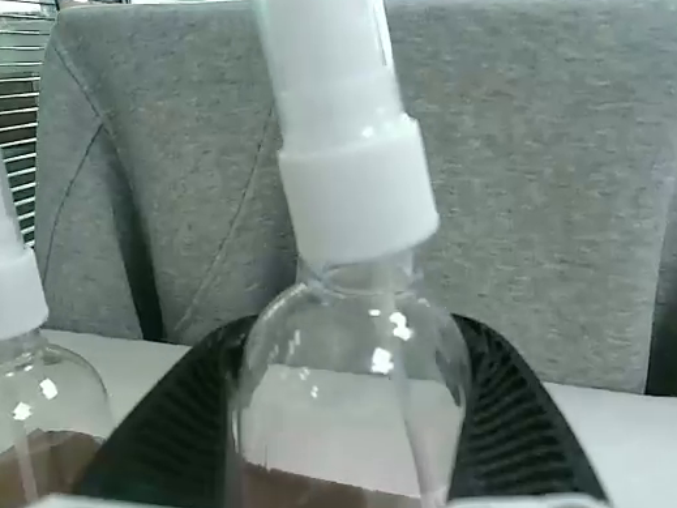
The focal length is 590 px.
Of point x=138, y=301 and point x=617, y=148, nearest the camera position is point x=617, y=148.
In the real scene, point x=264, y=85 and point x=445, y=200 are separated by 105 mm, point to point.
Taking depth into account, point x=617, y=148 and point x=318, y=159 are 205 mm apart.
